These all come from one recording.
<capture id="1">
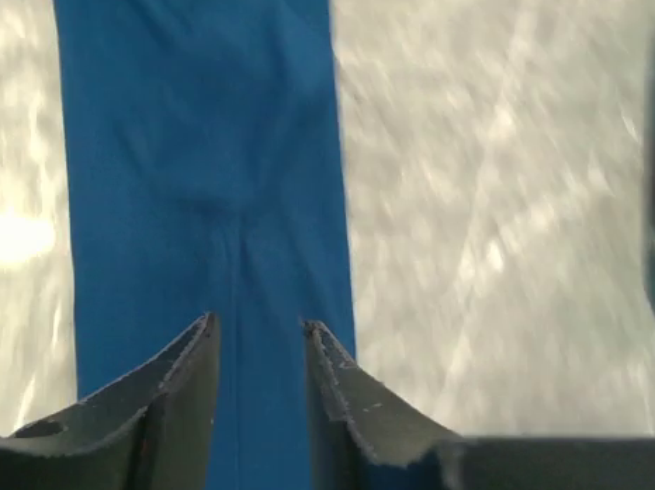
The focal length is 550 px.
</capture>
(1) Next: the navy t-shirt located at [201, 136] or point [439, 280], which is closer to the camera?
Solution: The navy t-shirt located at [201, 136].
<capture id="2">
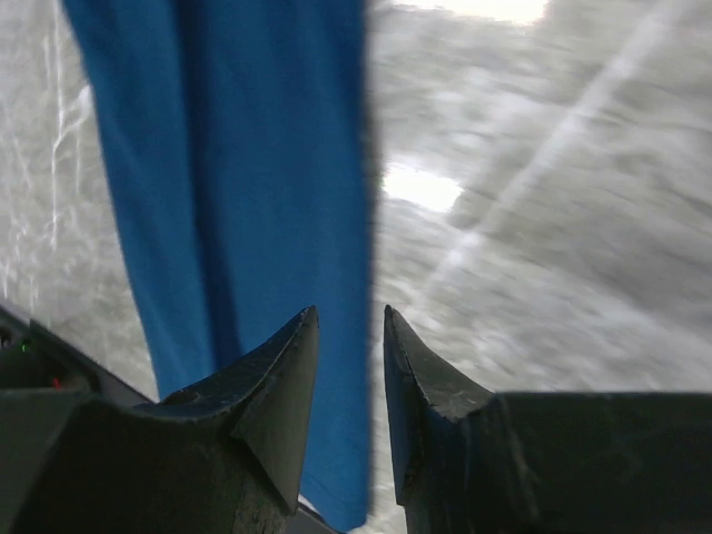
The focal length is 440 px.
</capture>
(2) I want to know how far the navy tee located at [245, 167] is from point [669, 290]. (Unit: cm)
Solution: About 20.0 centimeters.
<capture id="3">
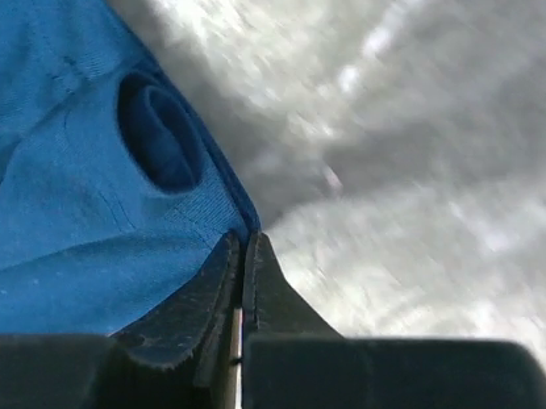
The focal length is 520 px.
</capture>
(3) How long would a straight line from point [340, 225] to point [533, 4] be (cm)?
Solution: About 8.0 centimeters.
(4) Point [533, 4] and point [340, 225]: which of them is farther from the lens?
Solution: Point [340, 225].
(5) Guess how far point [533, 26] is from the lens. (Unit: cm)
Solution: About 12.1 centimeters.
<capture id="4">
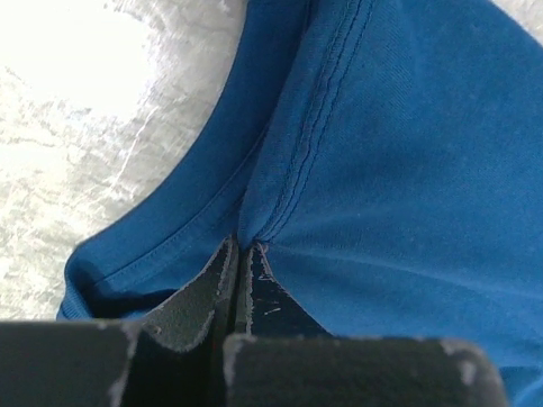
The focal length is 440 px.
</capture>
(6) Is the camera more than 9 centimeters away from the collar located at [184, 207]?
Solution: Yes.
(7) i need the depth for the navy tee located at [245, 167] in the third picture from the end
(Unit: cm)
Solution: About 23.2 centimeters.
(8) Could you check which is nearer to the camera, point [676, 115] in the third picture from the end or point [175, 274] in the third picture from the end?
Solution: Point [676, 115] in the third picture from the end.
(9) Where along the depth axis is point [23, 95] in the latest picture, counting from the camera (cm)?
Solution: About 13.4 centimeters.
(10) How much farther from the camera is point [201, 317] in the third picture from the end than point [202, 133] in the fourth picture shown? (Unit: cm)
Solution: 13.4 centimeters.
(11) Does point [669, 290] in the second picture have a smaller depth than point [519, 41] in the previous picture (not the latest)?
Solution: No.
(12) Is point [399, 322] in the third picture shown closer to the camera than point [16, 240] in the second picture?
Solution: Yes.
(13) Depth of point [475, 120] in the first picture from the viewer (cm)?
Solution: About 46.6 centimeters.
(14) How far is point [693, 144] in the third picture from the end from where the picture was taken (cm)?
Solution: About 14.1 centimeters.
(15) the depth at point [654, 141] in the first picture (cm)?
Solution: About 55.6 centimeters.
